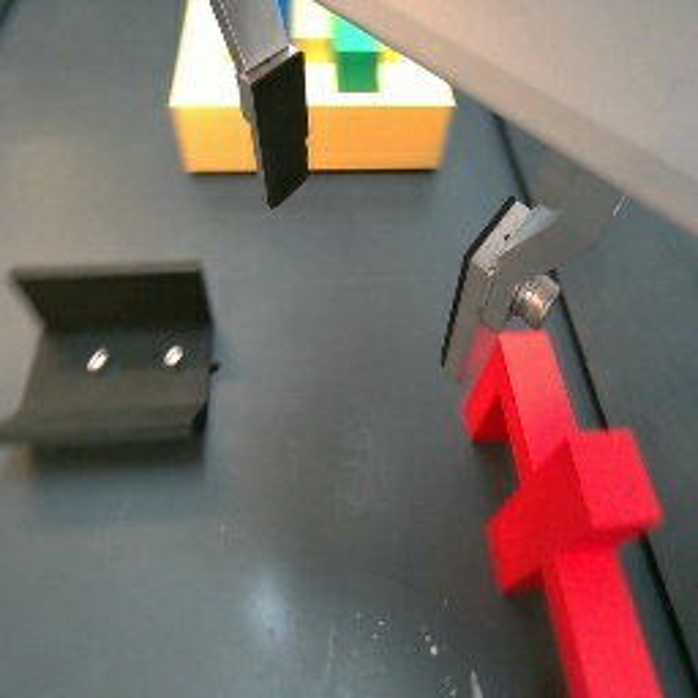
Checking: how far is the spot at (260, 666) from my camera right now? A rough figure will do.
I'd estimate 23 cm.
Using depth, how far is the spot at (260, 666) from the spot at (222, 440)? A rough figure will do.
Roughly 10 cm in a straight line.
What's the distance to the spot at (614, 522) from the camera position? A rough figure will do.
Around 17 cm.
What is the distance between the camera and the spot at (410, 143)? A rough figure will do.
Roughly 38 cm from the viewpoint.
